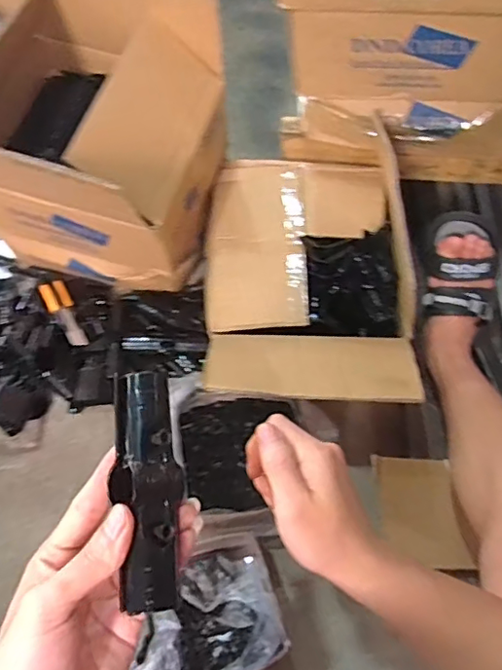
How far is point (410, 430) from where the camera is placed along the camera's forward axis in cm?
80.8

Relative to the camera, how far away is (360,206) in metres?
0.921

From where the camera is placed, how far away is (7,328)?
0.905 m

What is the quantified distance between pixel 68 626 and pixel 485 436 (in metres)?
0.489

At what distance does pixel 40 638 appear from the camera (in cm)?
29.5

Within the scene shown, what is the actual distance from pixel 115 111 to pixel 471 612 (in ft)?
2.101

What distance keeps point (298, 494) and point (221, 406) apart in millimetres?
418

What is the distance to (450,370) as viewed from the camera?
74.7 cm

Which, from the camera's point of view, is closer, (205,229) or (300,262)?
(300,262)

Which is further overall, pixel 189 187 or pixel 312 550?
pixel 189 187

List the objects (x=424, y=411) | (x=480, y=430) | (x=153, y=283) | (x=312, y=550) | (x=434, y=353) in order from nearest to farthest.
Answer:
(x=312, y=550) → (x=480, y=430) → (x=434, y=353) → (x=424, y=411) → (x=153, y=283)

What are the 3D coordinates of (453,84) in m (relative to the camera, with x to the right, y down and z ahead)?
(0.269, -0.331, 0.714)

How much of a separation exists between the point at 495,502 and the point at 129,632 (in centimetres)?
37.9

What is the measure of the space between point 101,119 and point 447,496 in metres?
0.647

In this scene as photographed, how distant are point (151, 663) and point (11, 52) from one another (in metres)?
0.773

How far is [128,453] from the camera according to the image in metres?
0.332

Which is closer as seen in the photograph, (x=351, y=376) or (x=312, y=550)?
(x=312, y=550)

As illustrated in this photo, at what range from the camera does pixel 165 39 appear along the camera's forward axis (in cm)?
71.7

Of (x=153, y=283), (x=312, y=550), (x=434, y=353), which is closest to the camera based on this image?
(x=312, y=550)

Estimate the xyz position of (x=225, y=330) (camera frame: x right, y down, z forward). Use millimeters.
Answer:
(-32, -8, 770)

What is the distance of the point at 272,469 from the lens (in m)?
0.407

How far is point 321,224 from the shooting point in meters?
0.841

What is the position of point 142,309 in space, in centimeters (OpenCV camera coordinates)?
(-17.0, -4.3, 91.6)
